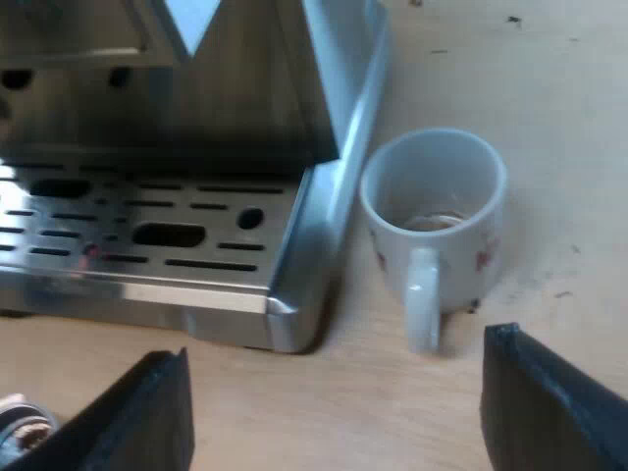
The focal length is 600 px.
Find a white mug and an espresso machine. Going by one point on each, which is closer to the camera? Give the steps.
White mug: pixel (433, 188), depth ≈ 39.3 cm
Espresso machine: pixel (183, 137), depth ≈ 44.4 cm
Comparison: 39.3 < 44.4
Answer: white mug
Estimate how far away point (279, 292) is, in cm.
37.0
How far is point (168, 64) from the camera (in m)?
0.237
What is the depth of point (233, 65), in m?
0.377
